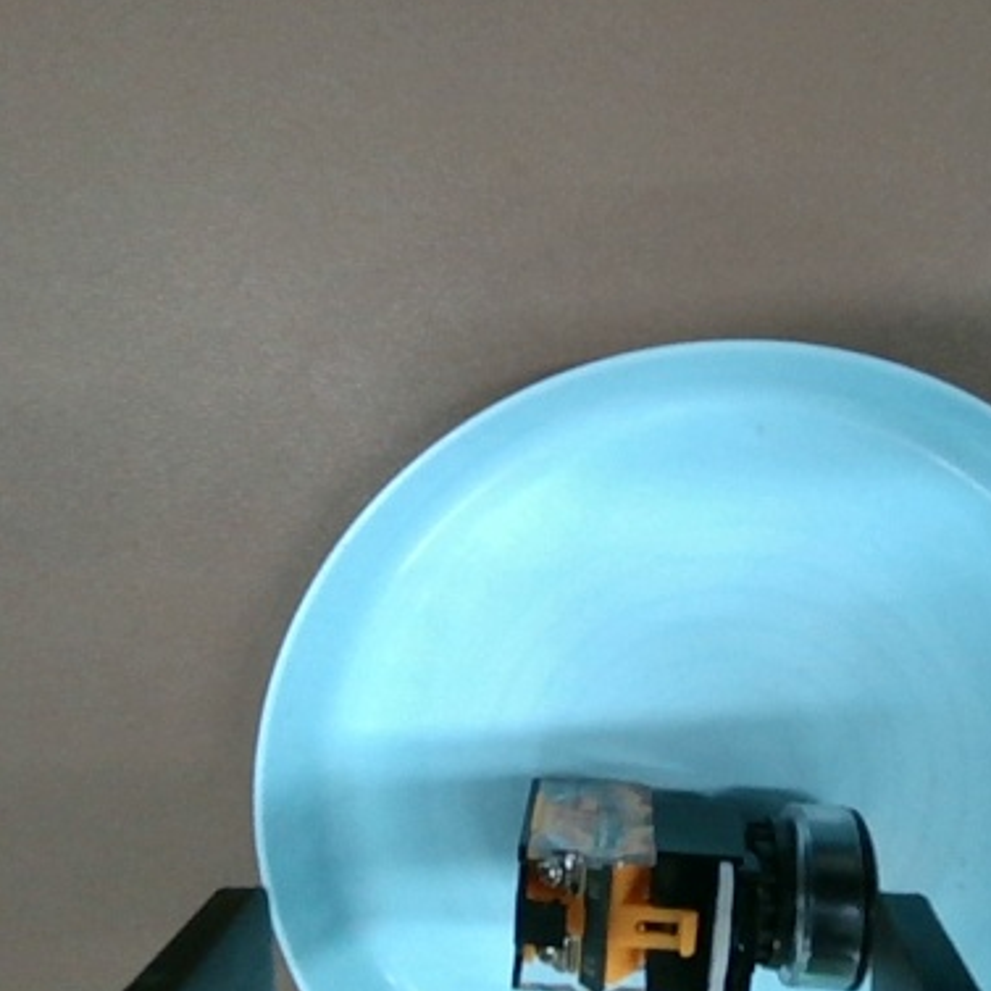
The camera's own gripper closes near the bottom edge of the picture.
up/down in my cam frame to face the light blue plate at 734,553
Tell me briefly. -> Up.
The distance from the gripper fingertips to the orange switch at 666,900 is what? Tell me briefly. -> 25 mm in a straight line.
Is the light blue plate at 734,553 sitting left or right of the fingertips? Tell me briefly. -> Right, as far as I can tell.
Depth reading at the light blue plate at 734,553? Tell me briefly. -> 202 mm or so.
